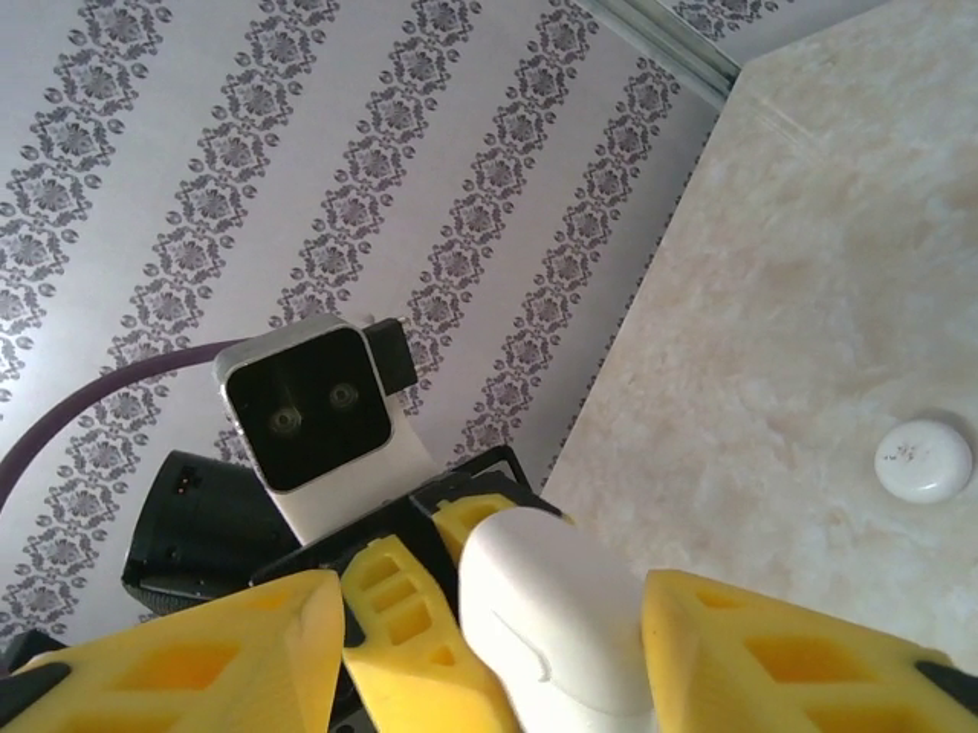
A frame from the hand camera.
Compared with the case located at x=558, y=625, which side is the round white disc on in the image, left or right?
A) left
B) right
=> B)
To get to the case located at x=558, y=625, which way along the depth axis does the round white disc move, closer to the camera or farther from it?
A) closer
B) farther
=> A)
